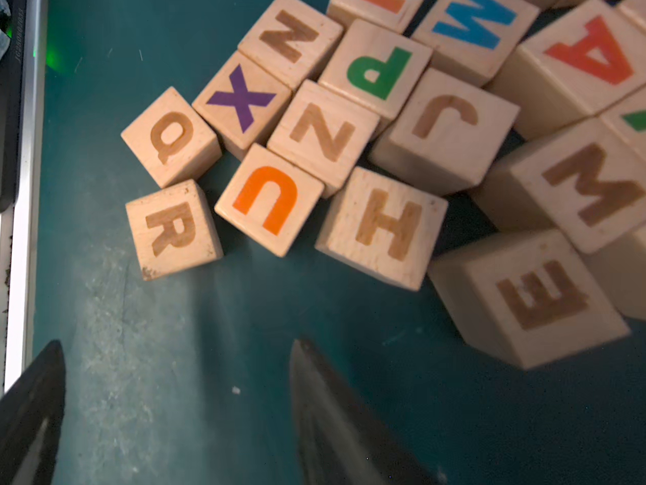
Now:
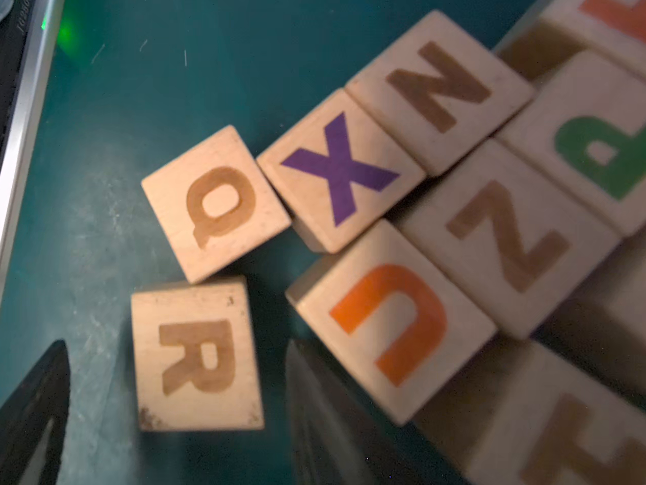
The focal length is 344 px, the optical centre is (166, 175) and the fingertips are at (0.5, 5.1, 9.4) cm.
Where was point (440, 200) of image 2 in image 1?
[284, 121]
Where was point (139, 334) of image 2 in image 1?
[134, 226]
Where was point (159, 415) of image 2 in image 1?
[154, 268]
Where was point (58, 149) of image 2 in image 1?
[61, 137]
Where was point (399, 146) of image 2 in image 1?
[272, 77]
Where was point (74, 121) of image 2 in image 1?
[69, 116]
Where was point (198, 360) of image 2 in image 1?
[172, 230]
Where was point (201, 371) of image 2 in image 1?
[175, 236]
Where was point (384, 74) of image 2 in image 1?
[258, 35]
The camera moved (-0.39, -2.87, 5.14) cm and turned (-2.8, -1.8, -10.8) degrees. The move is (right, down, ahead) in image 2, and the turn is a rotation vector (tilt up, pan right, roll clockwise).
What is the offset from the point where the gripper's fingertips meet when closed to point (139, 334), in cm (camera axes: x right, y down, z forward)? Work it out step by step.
Match in image 1: (134, 226)
Lens distortion: small
Corrected for the turn = (134, 226) rotated by (2.8, 1.8, 10.8) degrees = (138, 203)
Parallax in y = 203 - 334 = -131 px
Pixels from centre = 203 - 175 = 28 px
Depth = (focal length × move down - pixels from centre × move ahead) / parallax = (344 × (-2.87) - 28 × 5.14) / (-131) = (-987.28 - 143.92) / (-131) = -1131.2 / (-131) = 8.6 cm
Right of the camera ≈ -0.7 cm
Down from the camera ≈ 3.7 cm
Offset = (right, down, depth) - fingertips = (-0.7, 3.7, 8.6) - (0.5, 5.1, 9.4) = (-1.2, -1.4, -0.8) cm
If I closed now, would that point be between the fingertips? maybe
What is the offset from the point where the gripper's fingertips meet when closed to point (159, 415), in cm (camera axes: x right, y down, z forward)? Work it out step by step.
Match in image 1: (154, 268)
Lens distortion: small
Corrected for the turn = (154, 268) rotated by (2.8, 1.8, 10.8) degrees = (149, 247)
Parallax in y = 247 - 415 = -168 px
Pixels from centre = 247 - 175 = 72 px
Depth = (focal length × move down - pixels from centre × move ahead) / parallax = (344 × (-2.87) - 72 × 5.14) / (-168) = (-987.28 - 370.08) / (-168) = -1357.36 / (-168) = 8.1 cm
Right of the camera ≈ -0.2 cm
Down from the camera ≈ 5.3 cm
Offset = (right, down, depth) - fingertips = (-0.2, 5.3, 8.1) - (0.5, 5.1, 9.4) = (-0.7, 0.2, -1.3) cm
If I closed now, would that point be between the fingertips? yes
